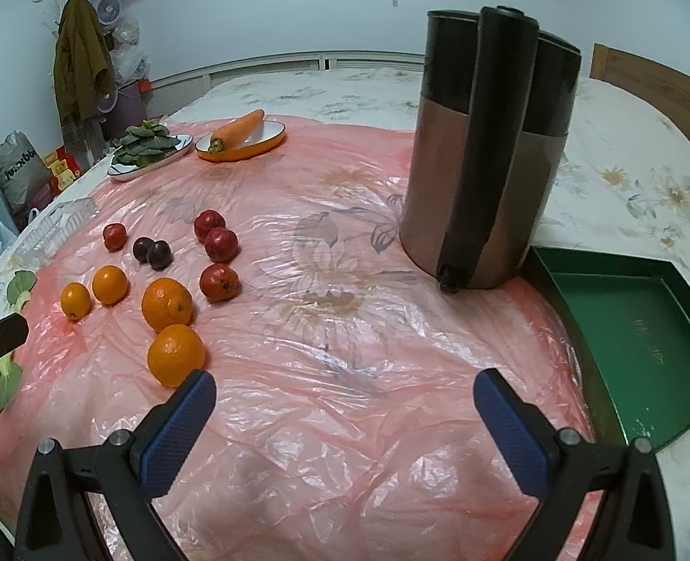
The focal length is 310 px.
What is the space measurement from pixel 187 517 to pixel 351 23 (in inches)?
81.98

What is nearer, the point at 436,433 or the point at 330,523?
the point at 330,523

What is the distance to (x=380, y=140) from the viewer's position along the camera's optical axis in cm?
44.0

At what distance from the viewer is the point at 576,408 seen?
0.153m

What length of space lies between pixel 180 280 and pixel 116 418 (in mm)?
142

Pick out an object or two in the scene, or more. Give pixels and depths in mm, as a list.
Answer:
- juicer [488, 156]: 141 mm

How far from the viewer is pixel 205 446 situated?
0.469ft

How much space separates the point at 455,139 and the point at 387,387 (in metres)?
0.179

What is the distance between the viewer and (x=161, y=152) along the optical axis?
44.4cm

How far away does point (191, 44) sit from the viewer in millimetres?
1392

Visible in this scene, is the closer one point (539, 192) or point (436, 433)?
point (436, 433)

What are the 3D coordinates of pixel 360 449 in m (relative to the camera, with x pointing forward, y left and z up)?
(0.145, -0.008, -0.089)

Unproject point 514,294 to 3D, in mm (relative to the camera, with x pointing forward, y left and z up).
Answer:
(253, -157, -13)

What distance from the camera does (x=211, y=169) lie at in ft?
1.390

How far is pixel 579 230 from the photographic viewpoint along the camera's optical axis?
322 millimetres

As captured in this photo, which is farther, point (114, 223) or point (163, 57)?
point (163, 57)

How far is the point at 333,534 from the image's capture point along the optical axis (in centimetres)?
11.2

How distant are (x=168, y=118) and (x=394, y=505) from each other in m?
1.214
